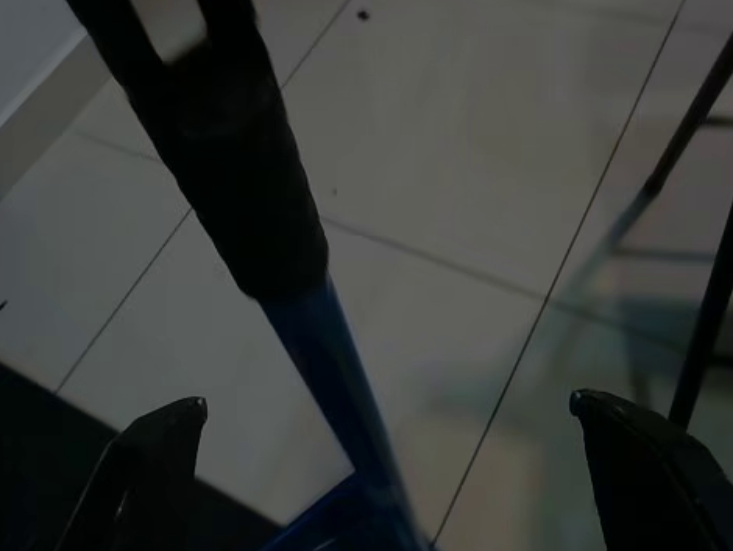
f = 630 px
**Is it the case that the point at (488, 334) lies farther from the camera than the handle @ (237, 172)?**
Yes

